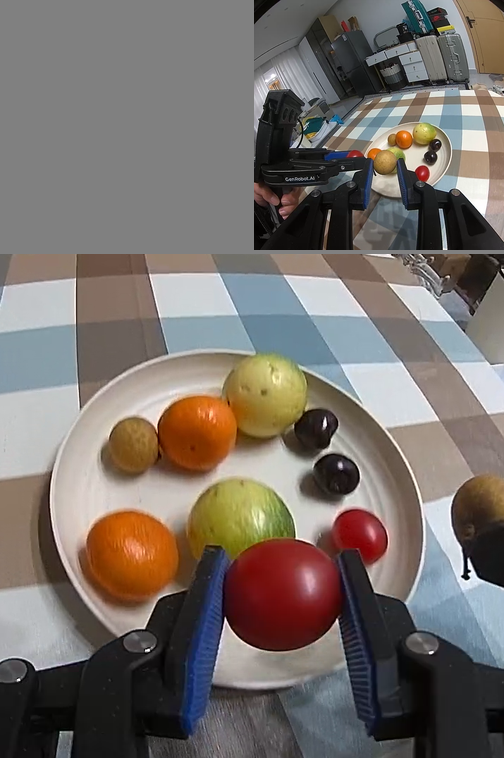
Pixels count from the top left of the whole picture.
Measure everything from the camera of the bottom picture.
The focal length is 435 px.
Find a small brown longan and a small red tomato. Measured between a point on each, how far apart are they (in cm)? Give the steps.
Small brown longan: at (133, 444), depth ≈ 21.1 cm
Small red tomato: at (358, 534), depth ≈ 21.4 cm
Difference across the image ≈ 12.3 cm
Depth difference = 21.4 - 21.1 = 0.3 cm
Distance = √(difference across the image² + depth difference²) = √(12.3² + 0.3²) = 12.3 cm
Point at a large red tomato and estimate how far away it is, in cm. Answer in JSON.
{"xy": [283, 604], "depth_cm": 10.6}
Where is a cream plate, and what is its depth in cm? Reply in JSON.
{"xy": [96, 493], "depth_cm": 21.0}
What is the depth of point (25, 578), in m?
0.18
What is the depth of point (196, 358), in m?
0.26
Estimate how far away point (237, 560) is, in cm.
11.8
